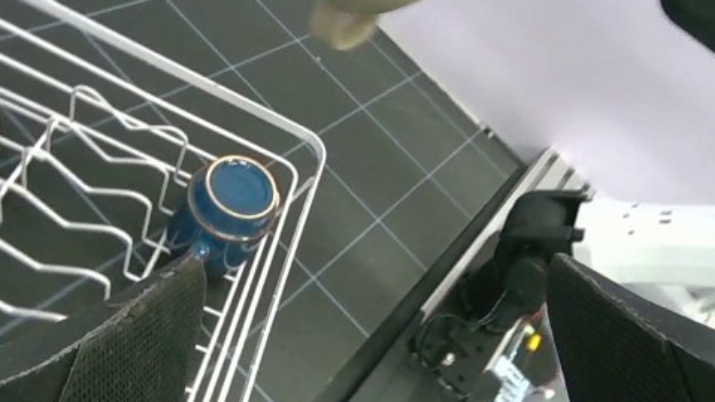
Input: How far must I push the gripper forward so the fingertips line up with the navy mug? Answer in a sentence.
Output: The forward offset of the navy mug from the gripper's fingertips along the gripper's pointing direction is 0.155 m.
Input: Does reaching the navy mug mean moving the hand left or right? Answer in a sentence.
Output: Aligning the TCP with the navy mug requires a shift to the left.
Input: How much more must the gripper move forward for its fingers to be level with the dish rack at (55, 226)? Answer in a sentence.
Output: Looking down the gripper's axis, the fingertips are behind the dish rack at (55, 226) by 0.178 m.
